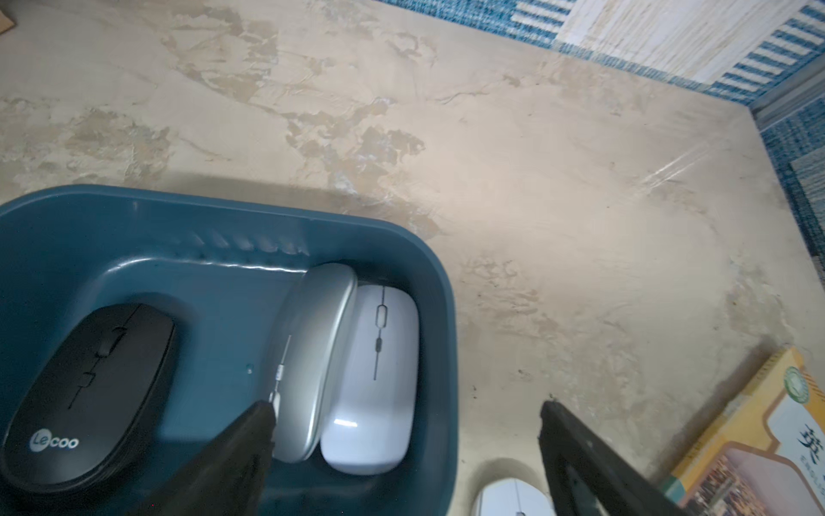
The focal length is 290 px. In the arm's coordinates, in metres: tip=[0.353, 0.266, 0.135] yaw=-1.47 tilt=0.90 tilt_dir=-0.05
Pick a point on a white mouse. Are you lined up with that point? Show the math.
White mouse: pixel (365, 437)
Going straight down, the gripper lands at: (381, 409)
Error right in the image ≈ -0.008 m
Error up in the image ≈ -0.014 m
Image right, in the arm's axes = (cos(yaw), sin(yaw)) = (cos(-1.47), sin(-1.47)) = (0.101, -0.995)
Image up, in the arm's axes = (-sin(yaw), cos(yaw)) = (0.995, 0.101)
Move = error right × image right + error up × image up = -0.008 × (0.101, -0.995) + (-0.014) × (0.995, 0.101) = (-0.015, 0.007) m
Target = tip + move = (0.353, 0.266) + (-0.015, 0.007) = (0.338, 0.273) m
Distance to move = √((-0.015)² + 0.007²) = 0.017 m
Lined up (within 0.02 m)? 0.017 < 0.02, so yes
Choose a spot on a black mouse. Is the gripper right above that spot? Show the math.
Black mouse: pixel (81, 428)
Going straight down, the gripper lands at: (381, 409)
Error right in the image ≈ -0.154 m
Error up in the image ≈ -0.009 m
Image right, in the arm's axes = (cos(yaw), sin(yaw)) = (cos(-1.47), sin(-1.47)) = (0.101, -0.995)
Image up, in the arm's axes = (-sin(yaw), cos(yaw)) = (0.995, 0.101)
Move = error right × image right + error up × image up = -0.154 × (0.101, -0.995) + (-0.009) × (0.995, 0.101) = (-0.025, 0.152) m
Target = tip + move = (0.353, 0.266) + (-0.025, 0.152) = (0.328, 0.418) m
Distance to move = √((-0.025)² + 0.152²) = 0.154 m
Lined up (within 0.02 m)? 0.154 ≥ 0.02, so no
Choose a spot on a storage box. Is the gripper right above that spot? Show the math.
Storage box: pixel (99, 246)
Going straight down, the gripper lands at: (381, 409)
Error right in the image ≈ -0.184 m
Error up in the image ≈ 0.087 m
Image right, in the arm's axes = (cos(yaw), sin(yaw)) = (cos(-1.47), sin(-1.47)) = (0.101, -0.995)
Image up, in the arm's axes = (-sin(yaw), cos(yaw)) = (0.995, 0.101)
Move = error right × image right + error up × image up = -0.184 × (0.101, -0.995) + 0.087 × (0.995, 0.101) = (0.068, 0.192) m
Target = tip + move = (0.353, 0.266) + (0.068, 0.192) = (0.421, 0.458) m
Distance to move = √(0.068² + 0.192²) = 0.204 m
Lined up (within 0.02 m)? 0.204 ≥ 0.02, so no
